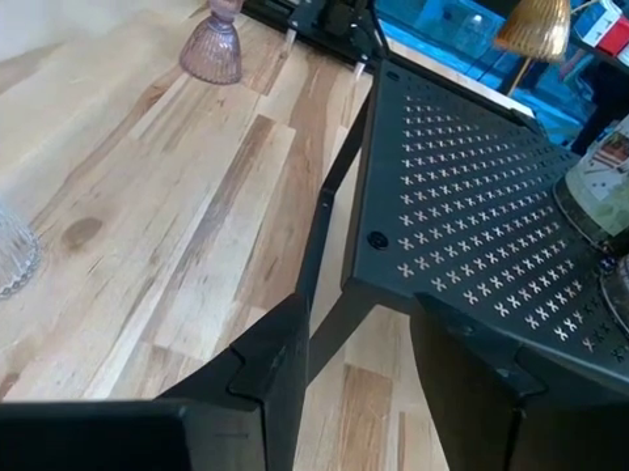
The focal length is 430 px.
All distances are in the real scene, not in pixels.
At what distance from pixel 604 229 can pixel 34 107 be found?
42.2 centimetres

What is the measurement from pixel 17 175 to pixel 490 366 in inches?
13.10

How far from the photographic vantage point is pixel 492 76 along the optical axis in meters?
3.28

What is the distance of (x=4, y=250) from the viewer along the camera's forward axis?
0.795 feet

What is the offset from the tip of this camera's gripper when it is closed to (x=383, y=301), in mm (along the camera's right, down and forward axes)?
(14, 8, 63)

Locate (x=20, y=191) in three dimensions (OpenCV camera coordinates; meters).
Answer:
(-0.197, -0.030, 0.289)

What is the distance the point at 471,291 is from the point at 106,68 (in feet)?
1.28

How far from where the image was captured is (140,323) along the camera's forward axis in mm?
262

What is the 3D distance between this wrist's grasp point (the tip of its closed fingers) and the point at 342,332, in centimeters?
9.3

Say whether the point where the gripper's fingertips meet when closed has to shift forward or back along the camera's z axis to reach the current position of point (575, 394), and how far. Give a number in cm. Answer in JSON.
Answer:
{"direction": "back", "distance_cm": 5.2}

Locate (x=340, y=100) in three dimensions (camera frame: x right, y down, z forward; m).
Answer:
(0.033, -0.172, 0.540)

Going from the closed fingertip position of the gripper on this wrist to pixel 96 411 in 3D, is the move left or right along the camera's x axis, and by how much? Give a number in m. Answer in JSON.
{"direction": "left", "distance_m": 0.032}

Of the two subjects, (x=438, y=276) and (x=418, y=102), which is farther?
(x=418, y=102)

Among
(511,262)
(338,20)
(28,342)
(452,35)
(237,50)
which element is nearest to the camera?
(511,262)

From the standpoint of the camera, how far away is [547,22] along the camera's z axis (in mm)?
361

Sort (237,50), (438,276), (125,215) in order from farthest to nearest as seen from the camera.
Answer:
(237,50), (125,215), (438,276)

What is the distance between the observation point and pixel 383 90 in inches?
11.13

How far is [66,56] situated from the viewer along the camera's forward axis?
1.297ft

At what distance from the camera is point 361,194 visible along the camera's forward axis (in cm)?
20.1

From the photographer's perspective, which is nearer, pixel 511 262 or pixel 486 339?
pixel 486 339

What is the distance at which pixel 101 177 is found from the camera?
32.3cm

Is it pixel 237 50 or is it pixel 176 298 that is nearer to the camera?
pixel 176 298

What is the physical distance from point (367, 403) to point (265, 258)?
129mm

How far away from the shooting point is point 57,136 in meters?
0.33

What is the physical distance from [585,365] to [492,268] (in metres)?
0.06

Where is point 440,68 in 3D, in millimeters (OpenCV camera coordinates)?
(217, -287, 721)

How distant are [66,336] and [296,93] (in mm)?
371
